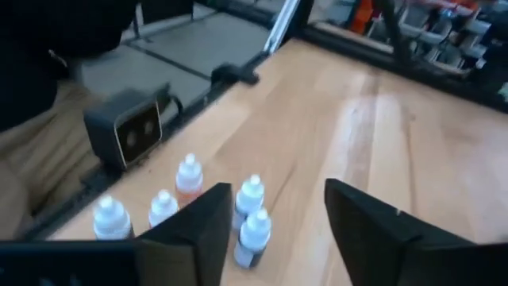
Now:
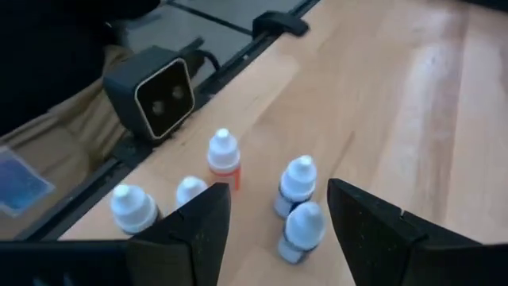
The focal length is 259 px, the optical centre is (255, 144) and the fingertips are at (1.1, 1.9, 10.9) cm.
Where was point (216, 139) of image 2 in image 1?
[184, 165]
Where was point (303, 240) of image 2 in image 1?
[256, 244]
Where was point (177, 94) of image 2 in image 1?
[148, 128]
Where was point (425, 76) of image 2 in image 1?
[349, 122]
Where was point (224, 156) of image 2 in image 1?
[190, 180]
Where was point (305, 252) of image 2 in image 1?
[255, 256]
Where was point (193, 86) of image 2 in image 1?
[161, 122]
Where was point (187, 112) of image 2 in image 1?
[154, 144]
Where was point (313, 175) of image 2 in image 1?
[261, 192]
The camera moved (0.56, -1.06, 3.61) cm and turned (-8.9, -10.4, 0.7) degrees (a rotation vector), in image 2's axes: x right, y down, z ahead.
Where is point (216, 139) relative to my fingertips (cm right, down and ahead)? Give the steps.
Same point in image 1: (184, 165)
Lens distortion: small
With the camera's turn undone = (184, 165) rotated by (8.9, 10.4, -0.7) degrees = (233, 125)
Shift in x = 233 - 216 = 17 px
Pixels from centre = 233 - 255 = -22 px
Depth = (focal length · move right - pixels from centre · move ahead) / shift = (259 · 0.56 - (-22) · 3.61) / 17 = (145.04 - (-79.42)) / 17 = 224.46 / 17 = 13.2 cm
Right of the camera = (x - centre x) · depth / focal length = (216 - 255) · 13.2 / 259 = -2.0 cm
Down from the camera = (y - centre y) · depth / focal length = (139 - 144) · 13.2 / 259 = -0.3 cm
From the fingertips = (right, down, depth) - fingertips = (-2.0, -0.3, 13.2) - (1.1, 1.9, 10.9) = (-3.1, -2.2, 2.3) cm
Would closing now pinch that exact spot? no
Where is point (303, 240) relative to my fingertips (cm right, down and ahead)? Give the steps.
Same point in image 1: (256, 244)
Lens distortion: small
With the camera's turn undone = (256, 244) rotated by (8.9, 10.4, -0.7) degrees = (303, 201)
Shift in y = 201 - 240 = -39 px
Pixels from centre = 201 - 144 = 57 px
Depth = (focal length · move down - pixels from centre · move ahead) / shift = (259 · (-1.06) - 57 · 3.61) / (-39) = (-274.54 - 205.77) / (-39) = -480.31 / (-39) = 12.3 cm
Right of the camera = (x - centre x) · depth / focal length = (303 - 255) · 12.3 / 259 = 2.3 cm
Down from the camera = (y - centre y) · depth / focal length = (240 - 144) · 12.3 / 259 = 4.6 cm
From the fingertips = (right, down, depth) - fingertips = (2.3, 4.6, 12.3) - (1.1, 1.9, 10.9) = (1.2, 2.7, 1.4) cm
Would closing now pinch that exact spot? no
